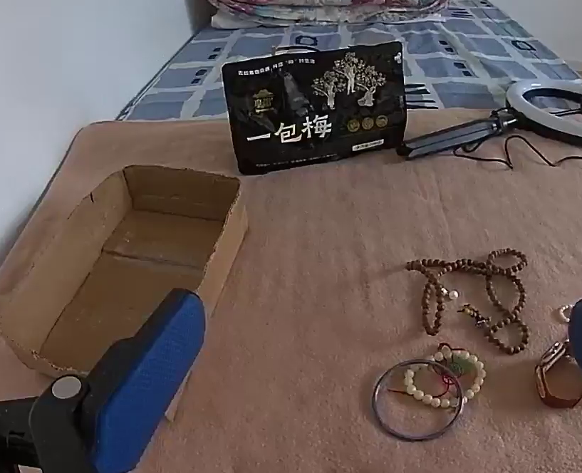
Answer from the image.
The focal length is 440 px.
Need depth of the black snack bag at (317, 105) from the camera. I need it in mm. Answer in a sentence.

I'd estimate 545 mm.

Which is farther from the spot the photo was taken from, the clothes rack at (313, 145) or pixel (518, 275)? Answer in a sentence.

I can't spot any clothes rack.

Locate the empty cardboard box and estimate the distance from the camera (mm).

(132, 261), 462 mm

